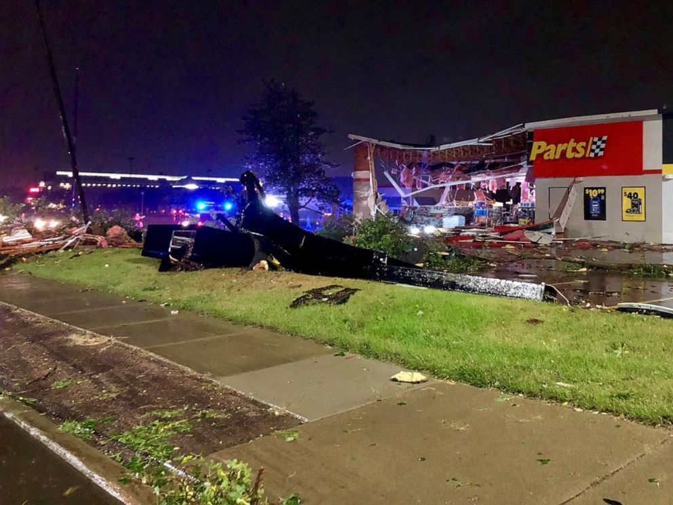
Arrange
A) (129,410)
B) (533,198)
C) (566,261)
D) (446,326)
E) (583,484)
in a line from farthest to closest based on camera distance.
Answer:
(533,198) → (566,261) → (446,326) → (129,410) → (583,484)

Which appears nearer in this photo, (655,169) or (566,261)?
(566,261)

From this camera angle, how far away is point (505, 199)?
29672mm

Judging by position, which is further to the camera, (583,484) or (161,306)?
(161,306)

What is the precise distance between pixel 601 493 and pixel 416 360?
9.59 feet

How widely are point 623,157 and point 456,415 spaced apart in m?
20.8

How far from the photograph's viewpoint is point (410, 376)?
5.68 metres

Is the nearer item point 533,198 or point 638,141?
point 638,141

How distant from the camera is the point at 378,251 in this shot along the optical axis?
12422mm

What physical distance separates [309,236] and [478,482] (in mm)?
9615

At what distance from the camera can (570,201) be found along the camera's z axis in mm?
23219

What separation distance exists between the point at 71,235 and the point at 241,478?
62.5 feet

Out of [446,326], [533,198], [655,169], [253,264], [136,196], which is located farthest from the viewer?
[136,196]

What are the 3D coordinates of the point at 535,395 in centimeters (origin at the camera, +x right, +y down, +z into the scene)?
(176, 126, 497)

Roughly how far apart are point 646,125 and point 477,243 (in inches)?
316

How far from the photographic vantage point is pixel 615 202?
73.6 ft

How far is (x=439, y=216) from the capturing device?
28.1 metres

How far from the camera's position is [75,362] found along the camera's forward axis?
6.79 meters

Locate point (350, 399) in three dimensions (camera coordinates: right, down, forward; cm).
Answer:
(13, 135, 518)

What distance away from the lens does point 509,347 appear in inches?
243

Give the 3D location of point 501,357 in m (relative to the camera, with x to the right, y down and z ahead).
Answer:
(1.72, 1.10, 5.89)

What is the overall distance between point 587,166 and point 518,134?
3.68 metres

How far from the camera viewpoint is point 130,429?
4664mm
